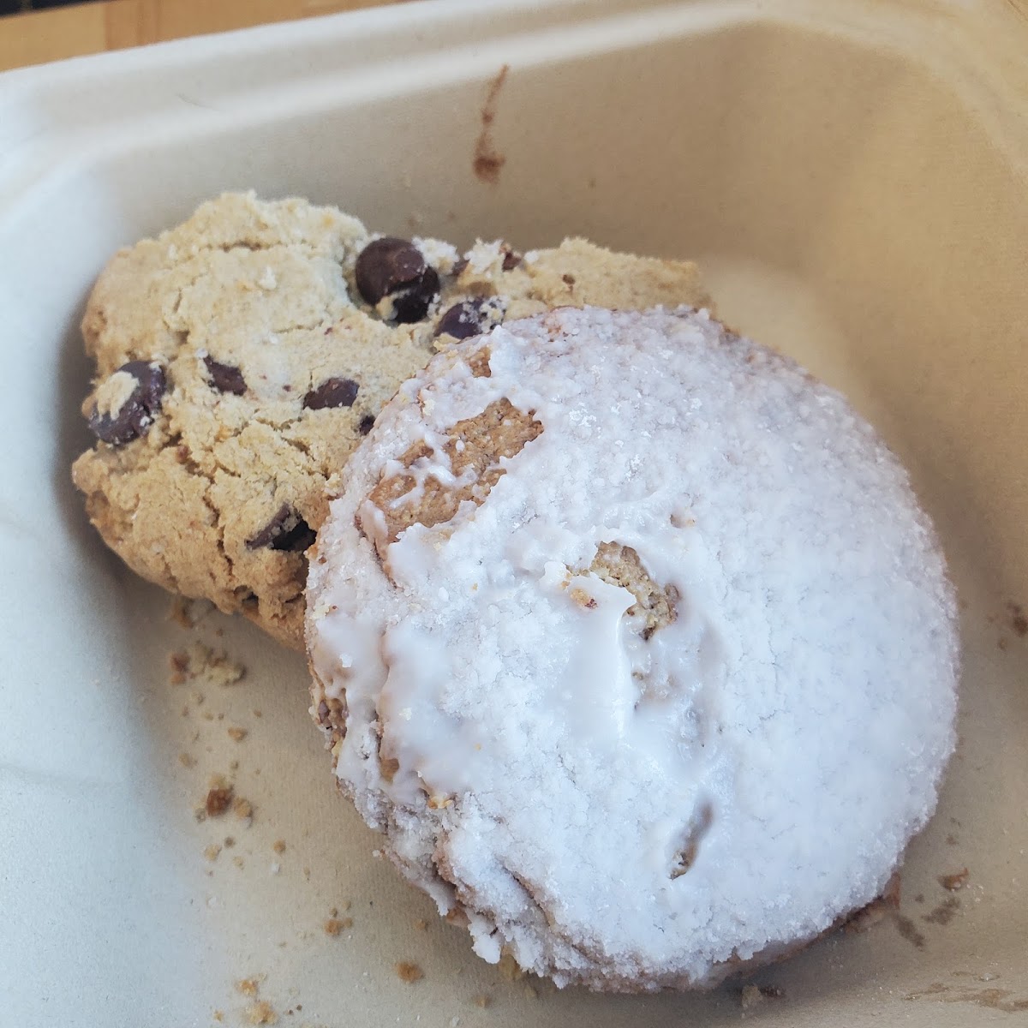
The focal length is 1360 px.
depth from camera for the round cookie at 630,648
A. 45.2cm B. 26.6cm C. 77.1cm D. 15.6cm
D. 15.6cm

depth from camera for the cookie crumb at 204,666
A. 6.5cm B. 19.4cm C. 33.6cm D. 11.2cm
B. 19.4cm

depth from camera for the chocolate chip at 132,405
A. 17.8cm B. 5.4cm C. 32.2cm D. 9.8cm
A. 17.8cm

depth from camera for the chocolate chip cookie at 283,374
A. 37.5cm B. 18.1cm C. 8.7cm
B. 18.1cm

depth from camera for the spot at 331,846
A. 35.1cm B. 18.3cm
B. 18.3cm

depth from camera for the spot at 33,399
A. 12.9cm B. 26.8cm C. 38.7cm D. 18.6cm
D. 18.6cm

